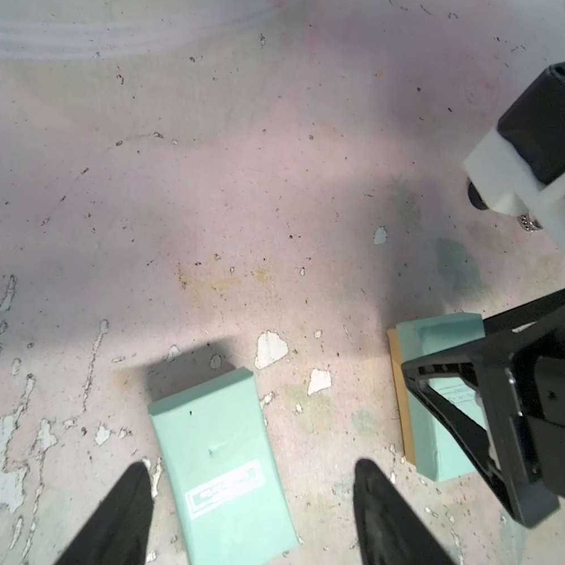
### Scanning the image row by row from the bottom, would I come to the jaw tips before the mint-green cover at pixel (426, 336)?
yes

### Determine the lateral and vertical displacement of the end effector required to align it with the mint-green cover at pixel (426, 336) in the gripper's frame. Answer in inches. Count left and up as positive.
-3.8, -1.8

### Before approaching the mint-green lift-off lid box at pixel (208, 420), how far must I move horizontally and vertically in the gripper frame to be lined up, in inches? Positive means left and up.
0.8, -2.1

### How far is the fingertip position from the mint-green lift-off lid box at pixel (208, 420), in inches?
3.2

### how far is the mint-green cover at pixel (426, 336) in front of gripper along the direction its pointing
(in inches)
4.1

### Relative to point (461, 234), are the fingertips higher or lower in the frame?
lower

